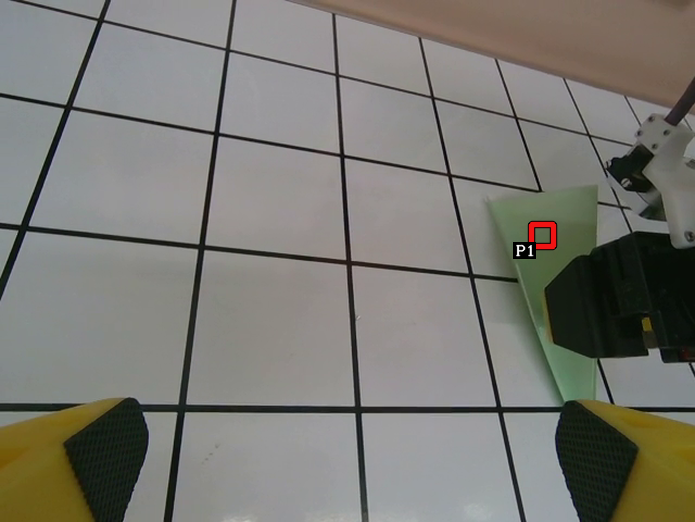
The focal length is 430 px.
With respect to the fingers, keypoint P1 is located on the right.
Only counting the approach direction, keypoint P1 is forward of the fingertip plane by 27.5 centimetres.
